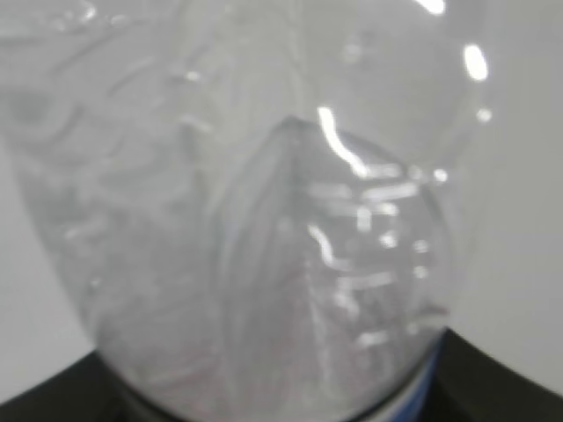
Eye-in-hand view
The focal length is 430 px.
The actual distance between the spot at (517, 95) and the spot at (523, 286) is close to 12.5 centimetres.
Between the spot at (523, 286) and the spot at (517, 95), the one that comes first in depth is the spot at (523, 286).
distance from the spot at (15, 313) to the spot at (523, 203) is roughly 28.3 centimetres
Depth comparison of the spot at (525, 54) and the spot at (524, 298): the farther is the spot at (525, 54).
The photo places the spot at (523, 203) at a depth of 25.5 centimetres.
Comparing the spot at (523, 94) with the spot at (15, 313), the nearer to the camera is the spot at (15, 313).
